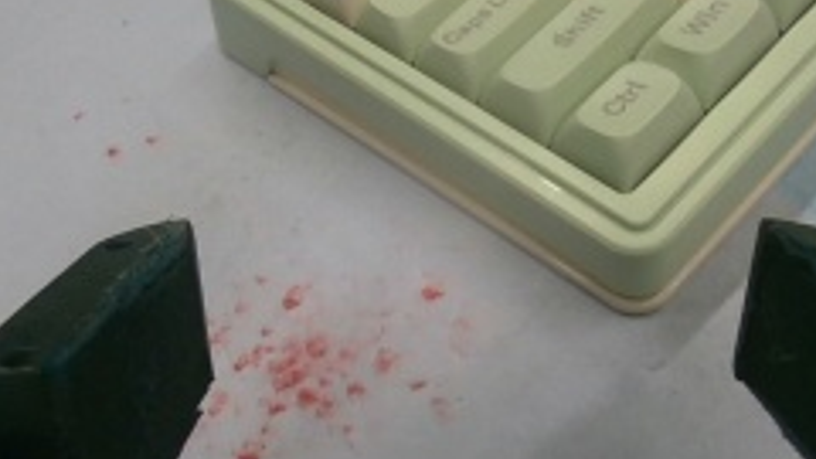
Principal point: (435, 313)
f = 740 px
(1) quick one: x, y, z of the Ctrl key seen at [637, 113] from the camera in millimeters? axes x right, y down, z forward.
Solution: 35, -35, 129
